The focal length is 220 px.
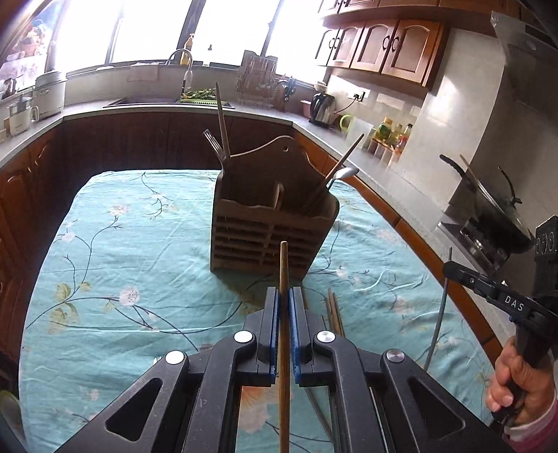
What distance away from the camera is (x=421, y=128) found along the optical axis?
836 millimetres

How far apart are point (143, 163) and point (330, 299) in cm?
125.4

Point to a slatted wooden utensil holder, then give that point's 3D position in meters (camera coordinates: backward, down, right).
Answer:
(274, 227), at (-0.293, 0.002, -0.006)

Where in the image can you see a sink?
(144,99)

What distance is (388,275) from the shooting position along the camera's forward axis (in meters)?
0.424

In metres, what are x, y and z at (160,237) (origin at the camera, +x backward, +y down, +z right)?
(-0.340, 0.017, -0.199)

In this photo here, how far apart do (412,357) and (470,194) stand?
79.1 centimetres

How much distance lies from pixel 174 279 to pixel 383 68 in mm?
1376

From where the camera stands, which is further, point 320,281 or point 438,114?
point 438,114

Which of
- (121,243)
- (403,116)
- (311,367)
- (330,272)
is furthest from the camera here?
(403,116)

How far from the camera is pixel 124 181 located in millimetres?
434

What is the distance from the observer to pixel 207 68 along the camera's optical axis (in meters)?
1.323

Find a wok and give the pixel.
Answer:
(498,213)

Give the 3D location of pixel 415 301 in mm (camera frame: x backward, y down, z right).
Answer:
(-380, 149, 278)

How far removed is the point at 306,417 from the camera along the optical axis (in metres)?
0.180

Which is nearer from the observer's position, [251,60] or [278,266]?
[278,266]

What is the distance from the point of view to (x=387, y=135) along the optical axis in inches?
49.39

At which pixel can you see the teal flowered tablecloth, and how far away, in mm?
(136, 242), 316 mm

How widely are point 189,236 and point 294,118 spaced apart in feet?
4.558

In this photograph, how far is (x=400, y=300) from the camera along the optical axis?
1.219 ft

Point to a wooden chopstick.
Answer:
(284, 264)

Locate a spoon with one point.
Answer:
(344, 173)

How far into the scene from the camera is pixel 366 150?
1.195m
